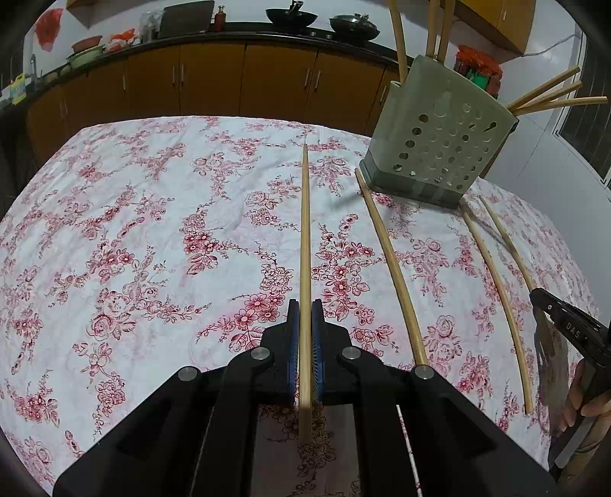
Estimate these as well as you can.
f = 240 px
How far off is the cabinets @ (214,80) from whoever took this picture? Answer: Approximately 99.2 centimetres
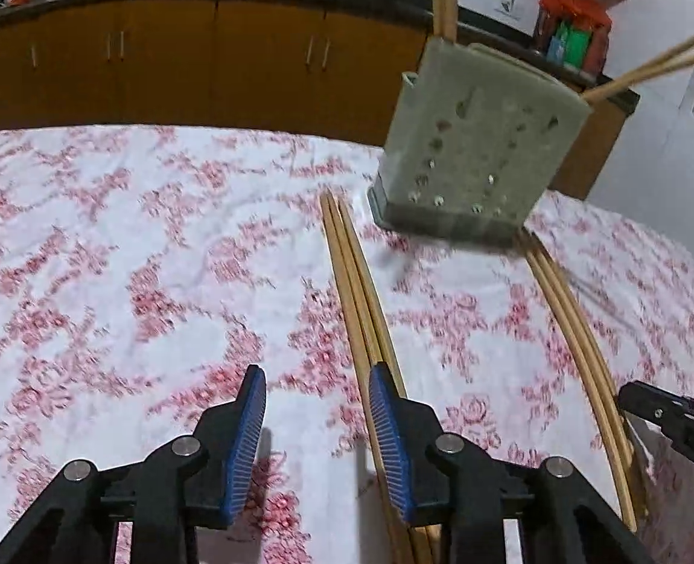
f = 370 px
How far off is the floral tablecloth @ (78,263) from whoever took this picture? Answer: Approximately 18.4 centimetres
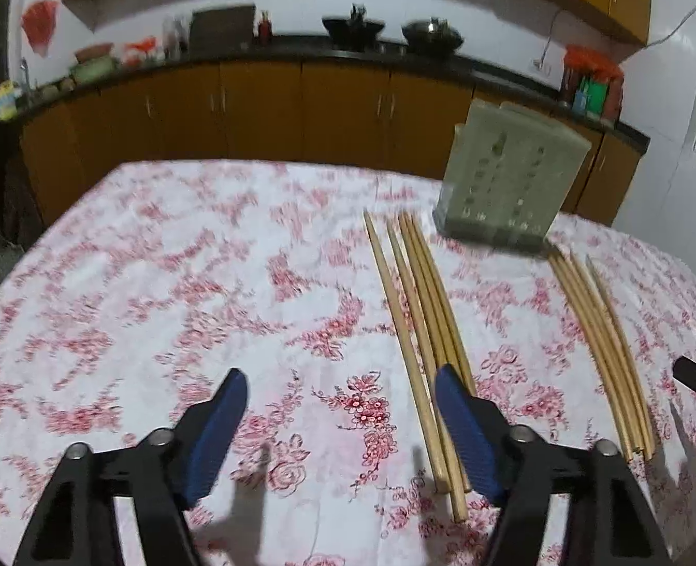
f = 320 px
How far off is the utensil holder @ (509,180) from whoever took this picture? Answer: Approximately 27.0 centimetres
